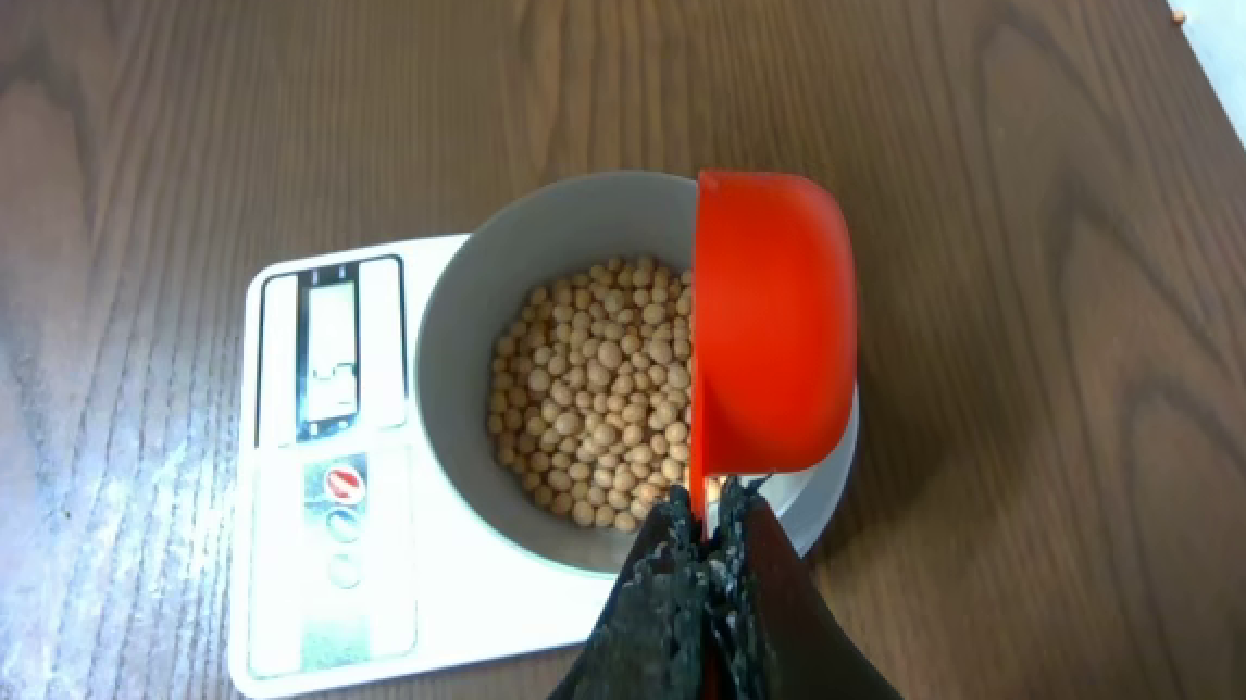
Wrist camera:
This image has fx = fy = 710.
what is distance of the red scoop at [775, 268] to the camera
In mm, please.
It's roughly 125 millimetres from the lens.

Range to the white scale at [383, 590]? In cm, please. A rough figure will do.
I'd say 23 centimetres.

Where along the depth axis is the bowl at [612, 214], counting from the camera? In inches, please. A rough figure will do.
Maybe 9 inches.

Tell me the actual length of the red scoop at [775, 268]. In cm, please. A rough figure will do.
Maybe 6 centimetres.

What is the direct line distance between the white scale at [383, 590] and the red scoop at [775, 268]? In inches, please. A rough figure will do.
Approximately 7 inches.

